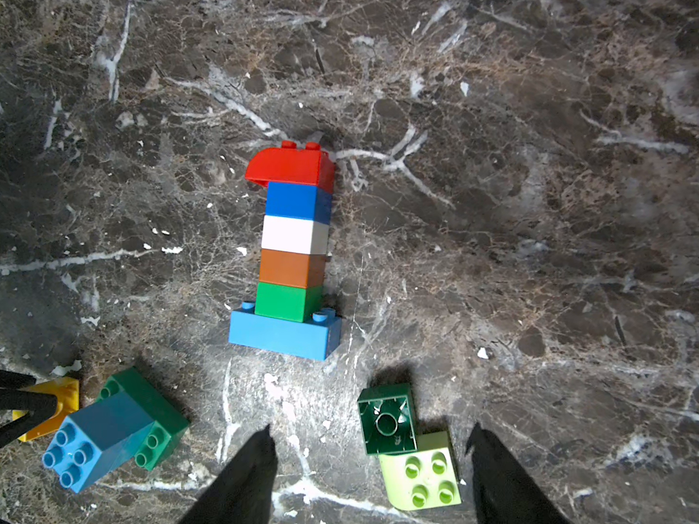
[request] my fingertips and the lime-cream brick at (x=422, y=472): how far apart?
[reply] about 12.7 cm
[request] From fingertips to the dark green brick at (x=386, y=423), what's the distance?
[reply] about 11.5 cm
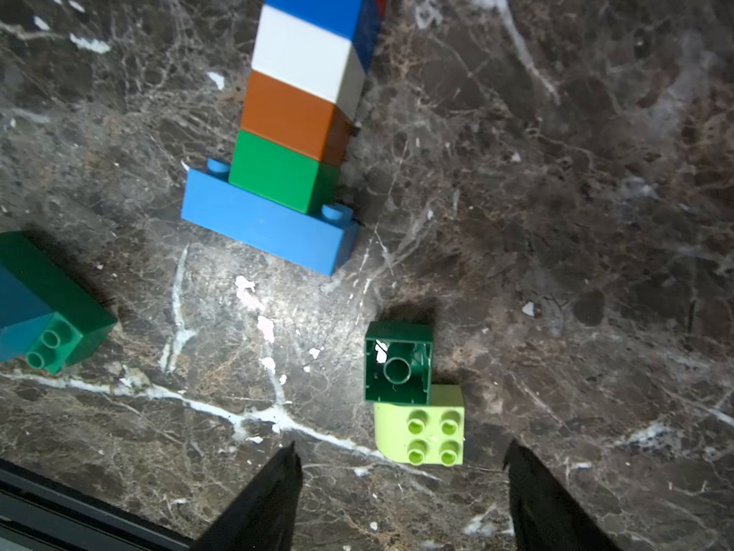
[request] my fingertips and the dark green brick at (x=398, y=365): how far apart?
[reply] about 5.8 cm
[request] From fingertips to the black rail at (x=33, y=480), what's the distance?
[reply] about 27.6 cm
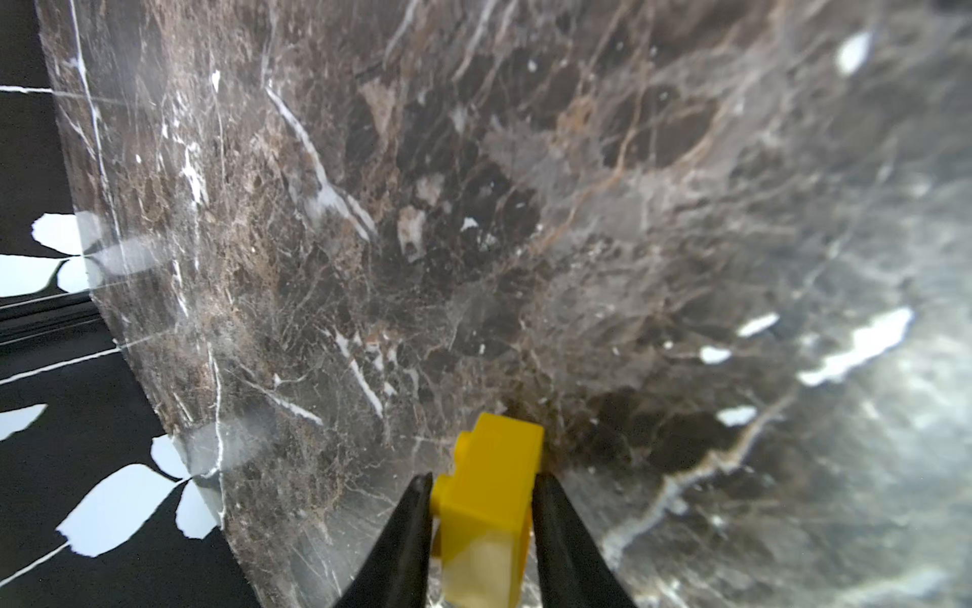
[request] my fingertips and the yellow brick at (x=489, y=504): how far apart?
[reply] about 1.6 cm
